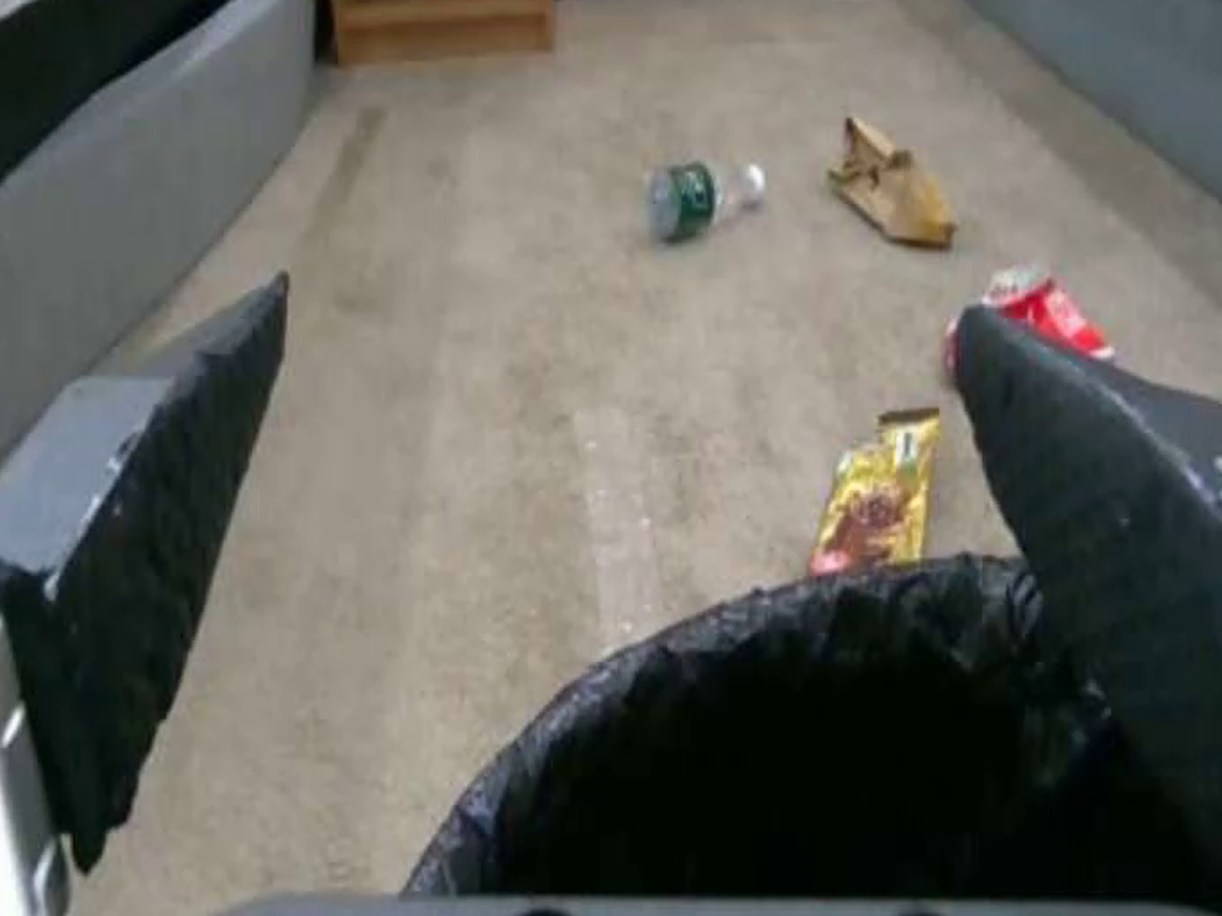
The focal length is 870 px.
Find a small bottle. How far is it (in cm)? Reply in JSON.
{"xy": [696, 195], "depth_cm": 101.0}
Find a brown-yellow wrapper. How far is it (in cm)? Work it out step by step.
Location: (879, 496)
Opposite edges: (831, 485), (930, 497)
Span in the image = sqrt((930 - 831)^2 + (497 - 485)^2) = 100 px
True span: about 7.4 cm
Depth = focal length * true span / span in the image = 870 * 7.4 / 100 = 64.4 cm
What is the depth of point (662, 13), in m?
1.727
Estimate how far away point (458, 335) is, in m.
0.911
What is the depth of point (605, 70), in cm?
149.5
